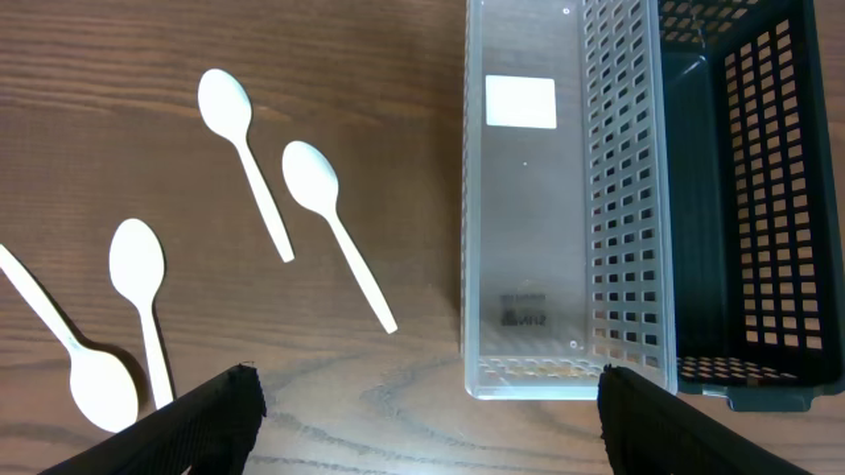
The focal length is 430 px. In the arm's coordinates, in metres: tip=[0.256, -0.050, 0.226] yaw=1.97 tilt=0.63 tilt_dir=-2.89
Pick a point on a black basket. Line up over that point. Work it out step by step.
Black basket: pixel (740, 198)
Spot straight below the gripper: (389, 332)
Error right in the picture ~ 0.285 m
Error up in the picture ~ 0.110 m
Picture right, in the arm's axes = (cos(yaw), sin(yaw)) = (cos(1.97), sin(1.97)) = (-0.389, 0.921)
Picture up, in the arm's axes = (-sin(yaw), cos(yaw)) = (-0.921, -0.389)
Move = error right * picture right + error up * picture up = 0.285 * (-0.389, 0.921) + 0.110 * (-0.921, -0.389) = (-0.212, 0.220) m
Target = tip + move = (0.256, -0.050) + (-0.212, 0.220) = (0.044, 0.170) m
Distance to move = sqrt((-0.212)**2 + 0.220**2) = 0.306 m
Lined up before moving (within 0.02 m)? 0.306 >= 0.02, so no
